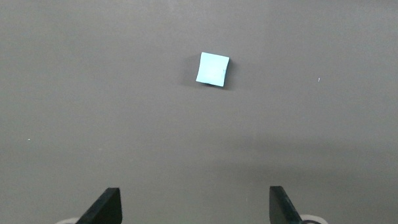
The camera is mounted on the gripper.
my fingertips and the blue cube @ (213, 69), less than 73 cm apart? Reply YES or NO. YES
